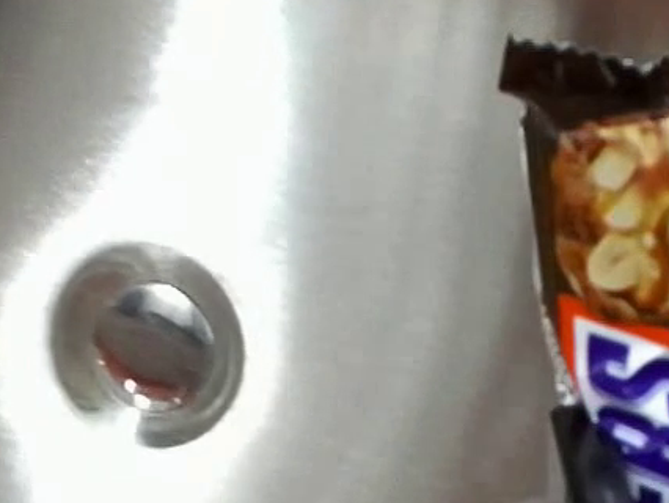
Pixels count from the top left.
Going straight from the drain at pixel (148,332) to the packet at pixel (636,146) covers 260 millimeters.
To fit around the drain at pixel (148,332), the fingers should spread 66 millimeters.
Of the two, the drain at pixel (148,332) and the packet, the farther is the drain.
